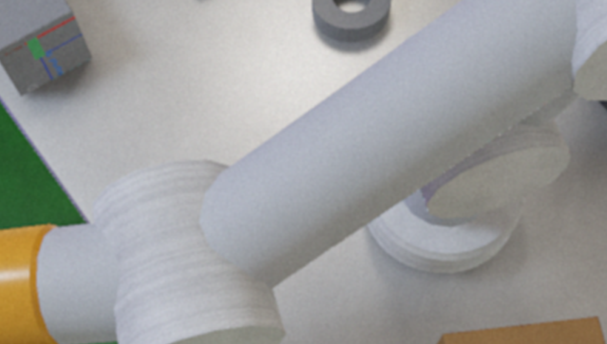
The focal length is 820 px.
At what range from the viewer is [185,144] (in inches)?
25.59

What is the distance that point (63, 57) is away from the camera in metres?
0.664

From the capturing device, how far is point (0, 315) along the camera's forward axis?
40.2 centimetres

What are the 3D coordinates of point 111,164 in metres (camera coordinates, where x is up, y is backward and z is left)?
(0.006, -0.643, 0.153)

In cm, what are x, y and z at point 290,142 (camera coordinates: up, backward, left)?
(1.4, -40.2, 0.7)

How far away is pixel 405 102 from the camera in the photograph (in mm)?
389

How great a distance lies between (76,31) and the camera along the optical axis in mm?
649

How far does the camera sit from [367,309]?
0.591 metres

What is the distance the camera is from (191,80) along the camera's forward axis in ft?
2.215

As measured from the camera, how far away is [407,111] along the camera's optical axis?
1.272 ft

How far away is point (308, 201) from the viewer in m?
0.392

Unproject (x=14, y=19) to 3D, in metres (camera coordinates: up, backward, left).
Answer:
(0.119, -0.625, 0.225)
